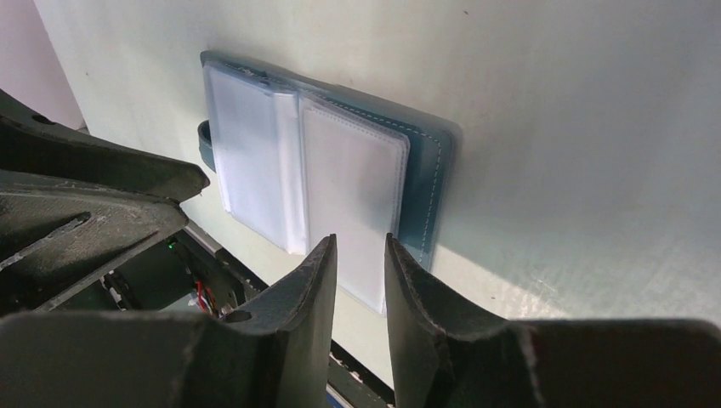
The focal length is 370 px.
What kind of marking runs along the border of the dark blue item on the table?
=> A line of stitching
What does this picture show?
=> A dark robotic gripper is poised over an open, dark blue wallet-like holder with clear or whitish inner sleeves, lying on a pale surface.
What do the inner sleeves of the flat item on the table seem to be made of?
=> They seem to be made of translucent plastic.
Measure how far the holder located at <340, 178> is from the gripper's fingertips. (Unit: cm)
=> 3.2 centimeters
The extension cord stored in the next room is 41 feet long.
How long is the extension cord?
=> 41 feet
